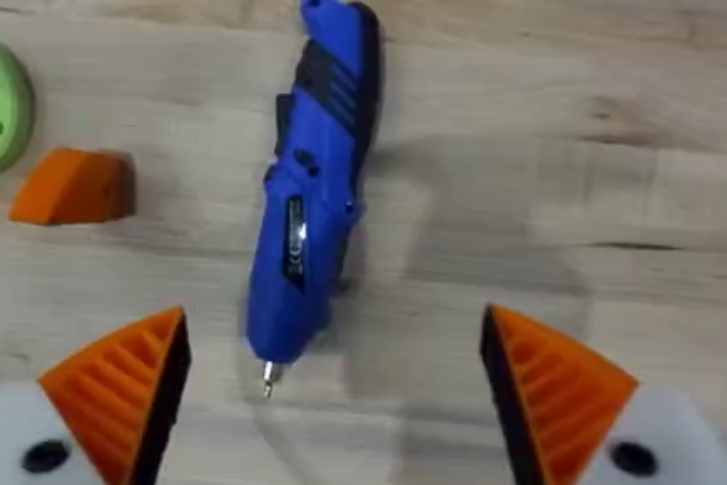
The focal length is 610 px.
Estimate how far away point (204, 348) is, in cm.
38.7
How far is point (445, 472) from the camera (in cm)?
39.1
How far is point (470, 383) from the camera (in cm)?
38.2
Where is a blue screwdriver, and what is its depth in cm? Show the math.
Position in the image: (328, 107)
Edges: (264, 191), (361, 207)
Size in the image = sqrt((361 - 264)^2 + (207 - 191)^2) = 98 px
Physical size: about 5.5 cm
Depth = focal length * physical size / size in the image = 610 * 5.5 / 98 = 34.2 cm
